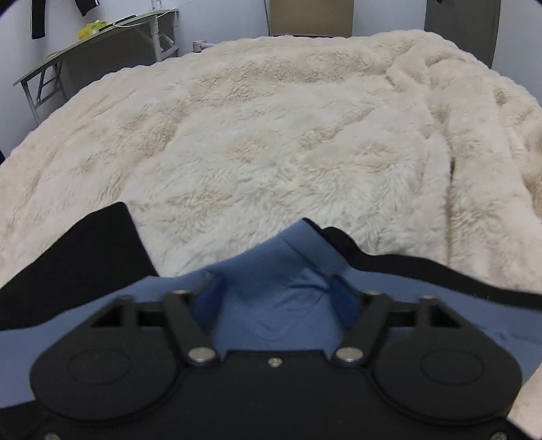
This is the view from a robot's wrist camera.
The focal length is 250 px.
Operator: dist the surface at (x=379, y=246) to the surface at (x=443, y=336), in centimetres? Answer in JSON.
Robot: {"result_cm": 8.6}
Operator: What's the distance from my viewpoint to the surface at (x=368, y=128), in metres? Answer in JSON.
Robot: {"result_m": 0.237}
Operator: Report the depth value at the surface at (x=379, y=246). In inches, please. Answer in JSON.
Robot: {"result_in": 5.5}
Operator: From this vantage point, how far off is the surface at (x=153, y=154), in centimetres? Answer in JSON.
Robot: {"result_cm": 23.4}
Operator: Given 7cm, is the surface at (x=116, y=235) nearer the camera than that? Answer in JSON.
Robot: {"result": false}
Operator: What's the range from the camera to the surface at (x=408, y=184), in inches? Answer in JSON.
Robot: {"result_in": 6.8}
